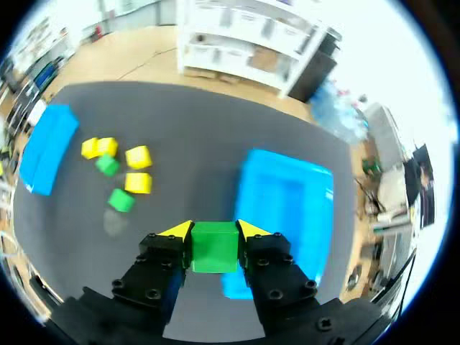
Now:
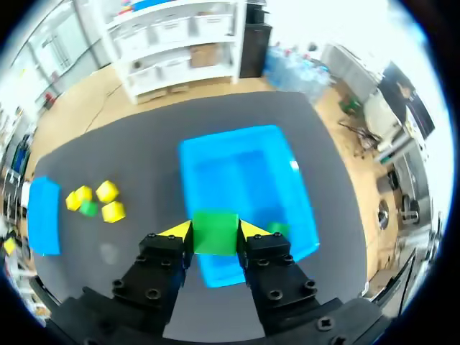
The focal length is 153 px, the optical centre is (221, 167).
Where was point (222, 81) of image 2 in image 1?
[269, 90]
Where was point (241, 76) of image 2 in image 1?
[289, 94]
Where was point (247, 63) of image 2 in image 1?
[299, 85]
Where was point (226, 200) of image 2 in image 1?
[261, 218]
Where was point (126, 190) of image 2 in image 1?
[159, 165]
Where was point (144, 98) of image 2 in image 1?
[191, 71]
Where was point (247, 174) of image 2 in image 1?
[285, 201]
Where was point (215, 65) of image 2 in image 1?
[270, 73]
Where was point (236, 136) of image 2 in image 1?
[297, 168]
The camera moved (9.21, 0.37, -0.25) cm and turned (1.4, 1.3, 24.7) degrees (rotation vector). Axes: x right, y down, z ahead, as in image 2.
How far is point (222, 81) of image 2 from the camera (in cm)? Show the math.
In image 1: (269, 90)
Lens distortion: too large to triangulate
Depth ≈ 143.4 cm
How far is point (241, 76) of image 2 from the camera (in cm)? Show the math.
In image 1: (289, 94)
Lens distortion: too large to triangulate
Depth ≈ 141.9 cm
